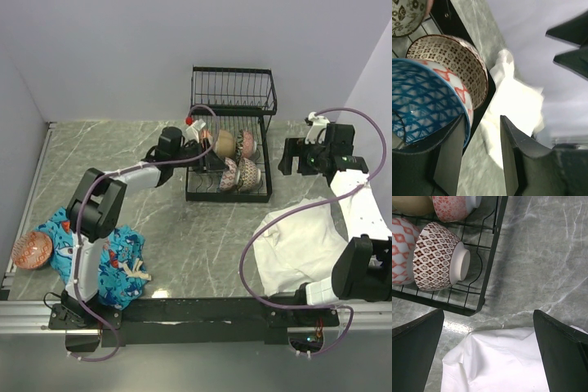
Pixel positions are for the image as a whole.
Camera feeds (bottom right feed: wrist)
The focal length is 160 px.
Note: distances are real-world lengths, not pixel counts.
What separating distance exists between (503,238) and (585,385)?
0.297 meters

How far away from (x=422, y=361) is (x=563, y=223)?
323 mm

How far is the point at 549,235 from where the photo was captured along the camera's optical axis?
30.7 centimetres

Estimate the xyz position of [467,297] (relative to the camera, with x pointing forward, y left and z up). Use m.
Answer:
(0.316, 0.044, -0.007)

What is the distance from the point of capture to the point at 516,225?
318 millimetres

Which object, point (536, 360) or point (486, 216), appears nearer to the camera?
point (536, 360)

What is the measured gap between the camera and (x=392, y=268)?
25.2 cm

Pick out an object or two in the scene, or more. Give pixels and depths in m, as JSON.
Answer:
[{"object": "rack", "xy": [490, 265], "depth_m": 0.290}]

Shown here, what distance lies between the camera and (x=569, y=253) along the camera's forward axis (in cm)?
30.1

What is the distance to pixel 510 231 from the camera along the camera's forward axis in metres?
0.320

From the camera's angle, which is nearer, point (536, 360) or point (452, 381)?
point (536, 360)

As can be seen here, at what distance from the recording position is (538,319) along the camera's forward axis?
130mm

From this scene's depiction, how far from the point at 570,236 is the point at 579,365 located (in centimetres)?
29.4

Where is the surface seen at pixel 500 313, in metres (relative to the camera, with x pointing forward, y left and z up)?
(0.329, -0.021, -0.041)

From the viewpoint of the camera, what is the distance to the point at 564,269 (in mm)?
304

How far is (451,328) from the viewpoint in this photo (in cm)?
35.0

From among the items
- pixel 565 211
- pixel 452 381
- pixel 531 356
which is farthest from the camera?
pixel 452 381

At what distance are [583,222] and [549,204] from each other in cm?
7.3
